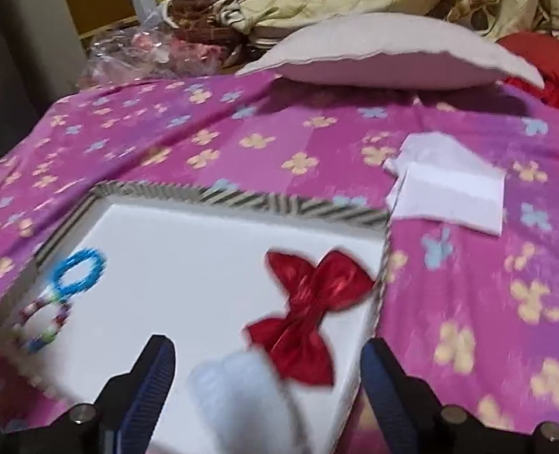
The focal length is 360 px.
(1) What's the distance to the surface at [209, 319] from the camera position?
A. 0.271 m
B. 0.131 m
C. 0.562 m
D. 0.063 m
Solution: A.
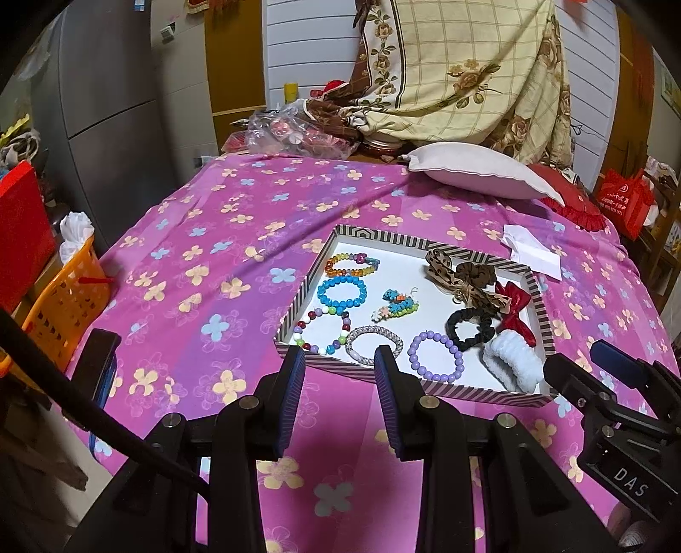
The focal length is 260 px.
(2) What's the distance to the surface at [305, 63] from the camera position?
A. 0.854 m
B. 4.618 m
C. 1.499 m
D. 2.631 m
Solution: A.
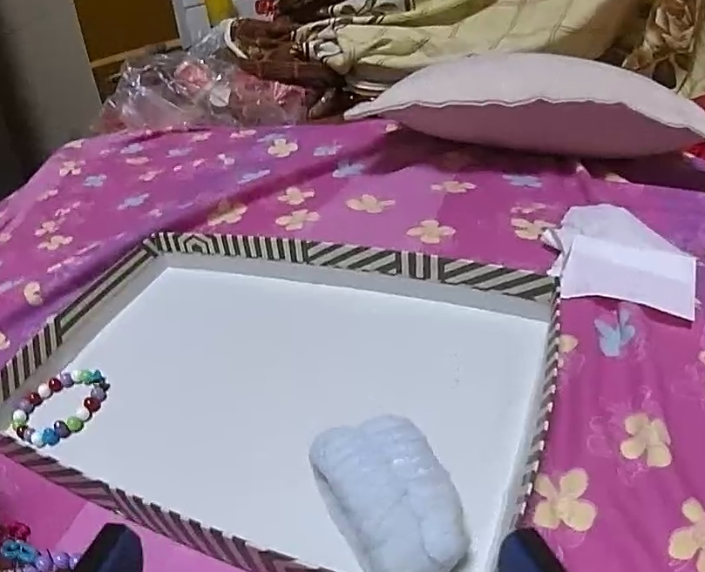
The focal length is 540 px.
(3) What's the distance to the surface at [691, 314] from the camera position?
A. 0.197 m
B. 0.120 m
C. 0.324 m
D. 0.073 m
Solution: C.
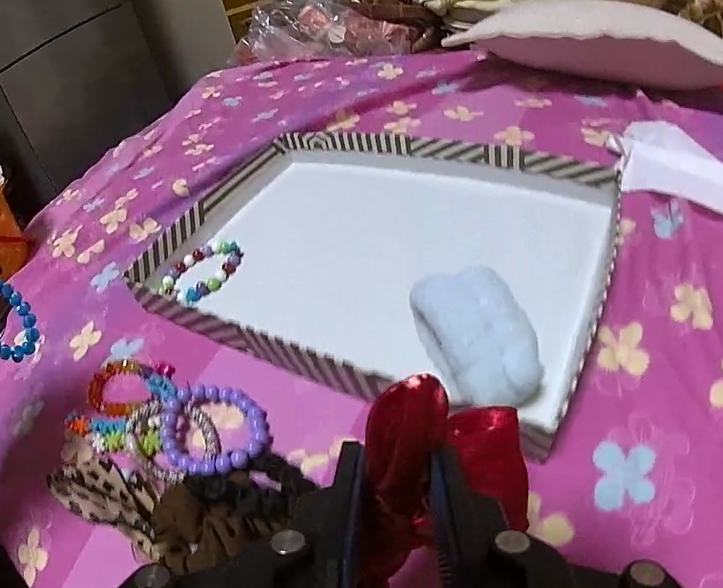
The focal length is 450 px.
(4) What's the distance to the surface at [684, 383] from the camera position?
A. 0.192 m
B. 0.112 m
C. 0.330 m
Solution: A.
